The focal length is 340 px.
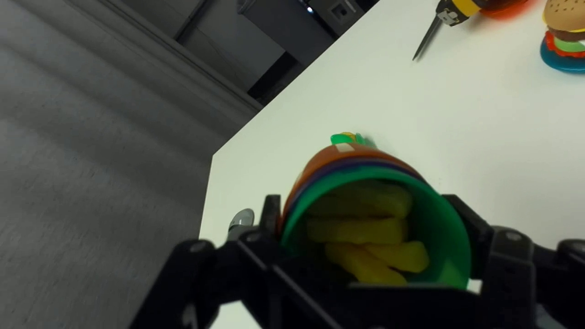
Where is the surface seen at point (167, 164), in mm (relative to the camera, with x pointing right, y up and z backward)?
(-539, 5, -1433)

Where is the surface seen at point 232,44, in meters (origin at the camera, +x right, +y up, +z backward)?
(-0.548, 1.095, -3.024)

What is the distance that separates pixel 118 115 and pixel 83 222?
51.7 centimetres

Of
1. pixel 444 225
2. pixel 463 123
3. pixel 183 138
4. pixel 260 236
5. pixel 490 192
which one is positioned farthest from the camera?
pixel 183 138

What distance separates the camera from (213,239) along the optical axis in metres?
0.728

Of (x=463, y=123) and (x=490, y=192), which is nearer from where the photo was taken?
(x=490, y=192)

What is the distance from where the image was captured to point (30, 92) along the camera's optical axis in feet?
3.877

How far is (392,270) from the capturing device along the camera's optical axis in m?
0.155

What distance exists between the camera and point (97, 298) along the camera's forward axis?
38.36 inches

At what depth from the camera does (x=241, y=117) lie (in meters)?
2.077

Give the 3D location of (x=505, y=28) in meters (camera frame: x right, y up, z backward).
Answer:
(0.265, 0.172, -0.421)

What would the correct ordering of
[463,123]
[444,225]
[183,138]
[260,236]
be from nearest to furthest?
[260,236] < [444,225] < [463,123] < [183,138]

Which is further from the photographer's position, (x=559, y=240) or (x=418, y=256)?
(x=559, y=240)

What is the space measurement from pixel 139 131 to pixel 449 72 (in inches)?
51.36

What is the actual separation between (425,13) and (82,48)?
149.9cm

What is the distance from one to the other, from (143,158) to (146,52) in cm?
71.0

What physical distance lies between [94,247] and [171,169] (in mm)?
468

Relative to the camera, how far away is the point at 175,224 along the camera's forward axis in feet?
4.243

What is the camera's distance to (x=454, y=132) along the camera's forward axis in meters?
0.401

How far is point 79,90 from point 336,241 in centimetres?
149.9

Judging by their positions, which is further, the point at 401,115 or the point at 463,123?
the point at 401,115

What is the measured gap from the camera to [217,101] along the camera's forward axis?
1975mm

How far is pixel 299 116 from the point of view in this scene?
716 mm
